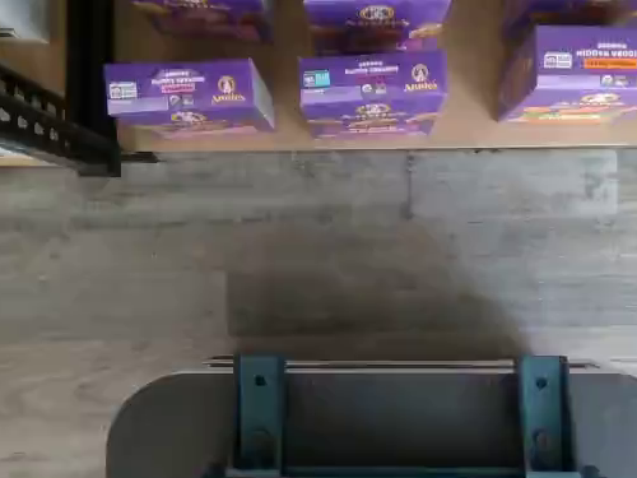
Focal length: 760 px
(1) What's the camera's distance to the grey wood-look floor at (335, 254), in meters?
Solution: 1.005 meters
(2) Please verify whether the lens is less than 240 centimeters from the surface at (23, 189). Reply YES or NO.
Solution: YES
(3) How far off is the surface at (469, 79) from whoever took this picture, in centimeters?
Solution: 92.6 centimeters
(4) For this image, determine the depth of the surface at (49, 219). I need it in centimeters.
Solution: 103.5 centimeters
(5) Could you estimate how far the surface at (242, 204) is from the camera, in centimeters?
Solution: 101.5 centimeters
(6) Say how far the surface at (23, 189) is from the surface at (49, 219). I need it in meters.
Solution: 0.052 meters
